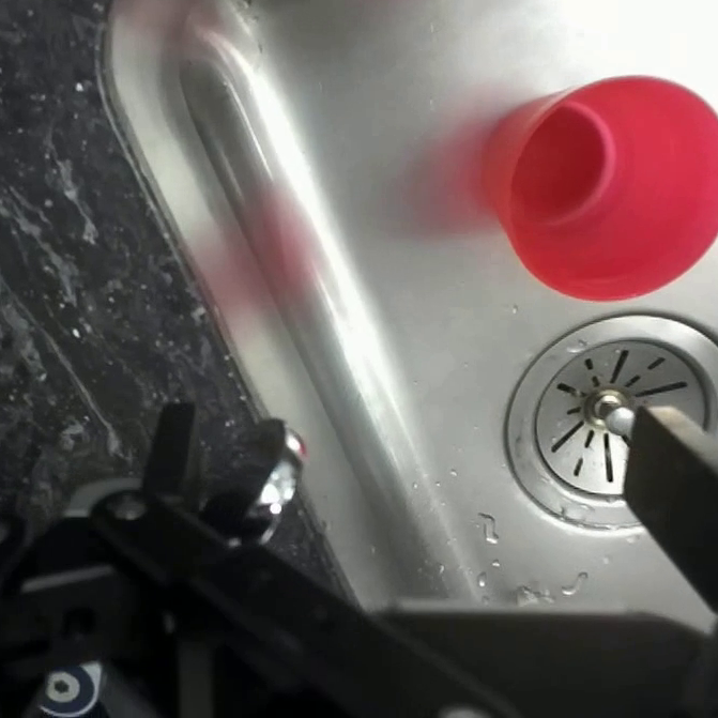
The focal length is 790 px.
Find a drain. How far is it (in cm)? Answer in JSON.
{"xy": [635, 361], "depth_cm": 39.2}
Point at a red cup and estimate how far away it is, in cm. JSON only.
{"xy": [611, 165], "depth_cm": 34.2}
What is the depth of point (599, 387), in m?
0.402
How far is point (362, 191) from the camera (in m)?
0.346
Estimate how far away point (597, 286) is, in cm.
28.7
